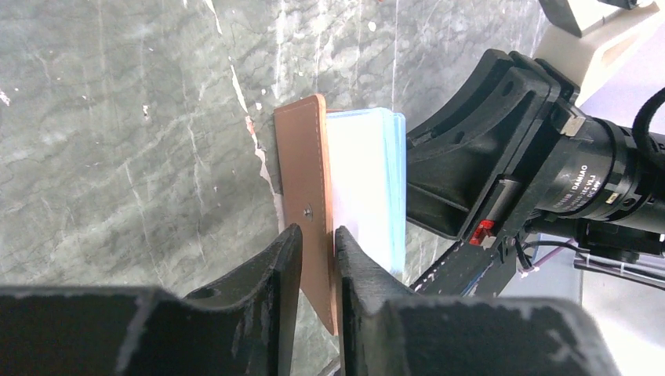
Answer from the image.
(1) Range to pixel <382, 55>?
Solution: roughly 10.0 inches
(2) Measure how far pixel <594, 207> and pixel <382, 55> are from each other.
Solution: roughly 6.7 inches
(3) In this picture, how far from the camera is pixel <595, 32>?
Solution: roughly 6.0 inches
